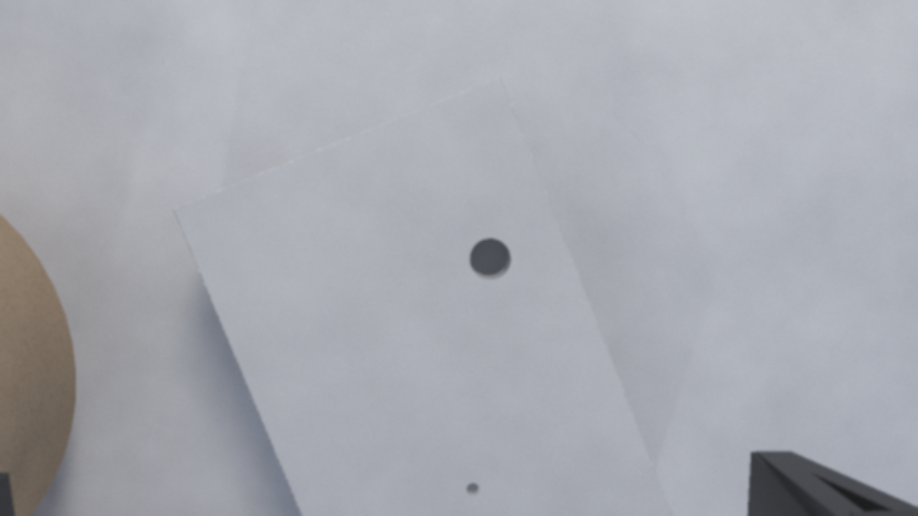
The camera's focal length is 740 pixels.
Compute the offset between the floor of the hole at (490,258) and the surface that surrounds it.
0.017 m
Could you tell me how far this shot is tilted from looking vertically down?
3°
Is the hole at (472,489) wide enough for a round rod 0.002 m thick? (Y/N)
Y
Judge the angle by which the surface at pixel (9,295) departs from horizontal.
80°
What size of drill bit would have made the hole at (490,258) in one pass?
0.014 m
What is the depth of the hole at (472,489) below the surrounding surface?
0.003 m
